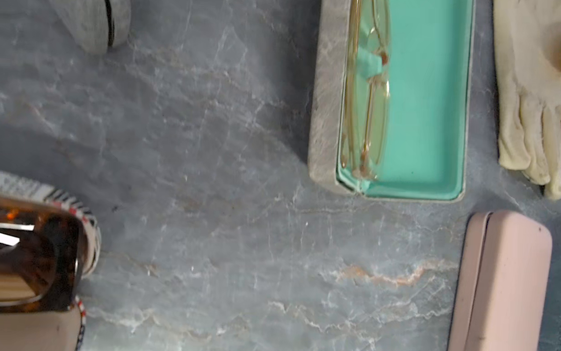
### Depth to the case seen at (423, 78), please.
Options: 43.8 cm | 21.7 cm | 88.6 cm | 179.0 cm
21.7 cm

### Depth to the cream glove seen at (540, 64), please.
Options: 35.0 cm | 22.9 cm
35.0 cm

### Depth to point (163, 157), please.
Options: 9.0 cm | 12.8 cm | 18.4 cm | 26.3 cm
18.4 cm

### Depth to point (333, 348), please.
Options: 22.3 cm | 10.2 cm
22.3 cm

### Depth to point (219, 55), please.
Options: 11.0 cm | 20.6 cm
20.6 cm

